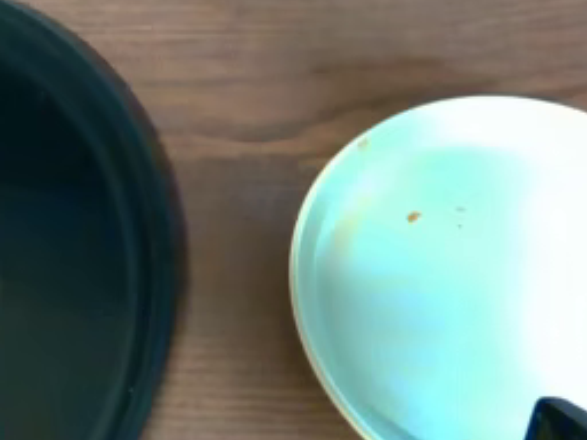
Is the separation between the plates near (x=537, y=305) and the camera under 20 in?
Yes

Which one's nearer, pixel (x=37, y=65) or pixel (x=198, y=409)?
Pixel (x=198, y=409)

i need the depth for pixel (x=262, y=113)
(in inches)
15.1 in

